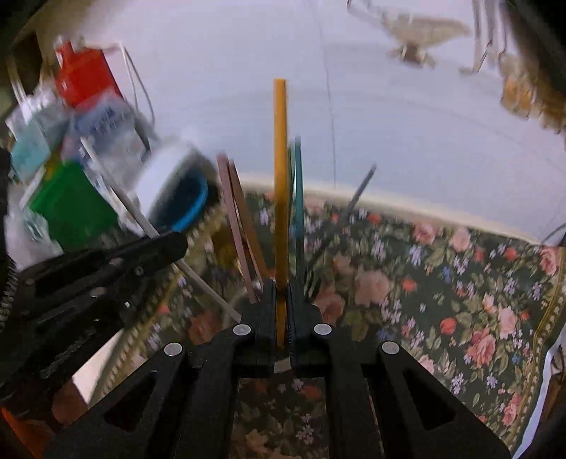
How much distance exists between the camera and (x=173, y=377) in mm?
54

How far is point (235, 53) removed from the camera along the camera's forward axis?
0.690 feet

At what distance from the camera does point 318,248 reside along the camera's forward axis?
0.330m

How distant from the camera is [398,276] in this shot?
0.274 metres

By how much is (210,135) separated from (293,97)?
176 mm

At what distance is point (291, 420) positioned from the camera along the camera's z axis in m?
0.189

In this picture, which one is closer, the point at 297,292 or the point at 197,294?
the point at 297,292

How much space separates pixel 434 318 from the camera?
224 mm

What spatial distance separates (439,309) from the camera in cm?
22.9

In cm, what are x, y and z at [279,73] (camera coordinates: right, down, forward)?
(0.4, -20.2, 22.0)

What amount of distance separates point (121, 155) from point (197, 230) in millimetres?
203

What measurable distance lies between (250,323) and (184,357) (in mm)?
31

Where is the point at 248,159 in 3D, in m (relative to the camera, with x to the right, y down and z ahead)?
(-0.050, -0.131, 0.369)

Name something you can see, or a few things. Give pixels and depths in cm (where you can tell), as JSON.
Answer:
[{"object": "yellow stick", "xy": [279, 176]}, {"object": "floral cloth", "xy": [442, 282], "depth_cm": 24.9}, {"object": "red carton", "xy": [84, 77]}, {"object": "green box", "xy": [71, 201]}]

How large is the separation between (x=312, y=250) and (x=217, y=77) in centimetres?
30.1

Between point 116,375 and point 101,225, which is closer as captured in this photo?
point 116,375

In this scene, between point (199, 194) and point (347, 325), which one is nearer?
point (347, 325)

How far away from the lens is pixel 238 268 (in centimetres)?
33.8
